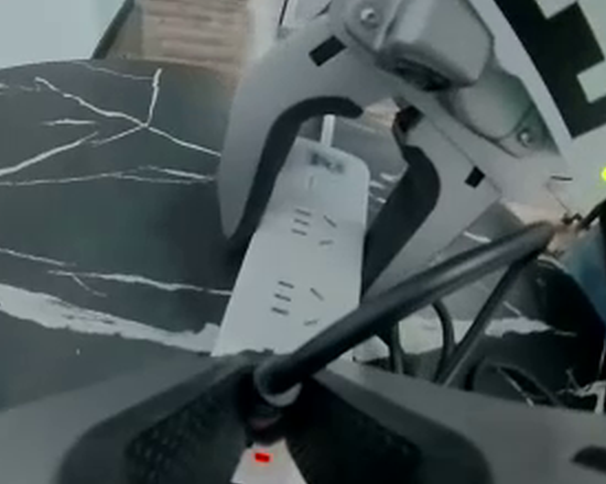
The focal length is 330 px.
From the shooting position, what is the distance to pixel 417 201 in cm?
14.0

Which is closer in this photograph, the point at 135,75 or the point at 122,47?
the point at 135,75

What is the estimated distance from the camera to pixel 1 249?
12.6cm

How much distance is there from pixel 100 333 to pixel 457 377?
0.608 feet

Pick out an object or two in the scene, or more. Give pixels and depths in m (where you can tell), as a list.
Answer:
- strip (305, 240): 0.155 m
- plug (250, 405)

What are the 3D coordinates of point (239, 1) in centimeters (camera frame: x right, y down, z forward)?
(-40.3, -164.5, 188.7)

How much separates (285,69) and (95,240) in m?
0.12

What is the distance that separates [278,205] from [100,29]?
1.57m

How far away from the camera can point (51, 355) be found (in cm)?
11.6

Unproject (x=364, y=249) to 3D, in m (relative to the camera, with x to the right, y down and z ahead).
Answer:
(0.031, 0.004, 0.166)

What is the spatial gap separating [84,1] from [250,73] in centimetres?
135.8

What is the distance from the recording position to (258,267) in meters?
0.14

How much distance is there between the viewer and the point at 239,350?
133 mm

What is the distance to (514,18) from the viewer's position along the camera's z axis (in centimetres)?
6.2

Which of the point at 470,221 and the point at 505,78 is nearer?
the point at 505,78

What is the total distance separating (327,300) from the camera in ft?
0.47

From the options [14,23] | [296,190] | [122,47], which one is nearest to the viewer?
[296,190]

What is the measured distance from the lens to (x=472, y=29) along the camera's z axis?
2.68 inches
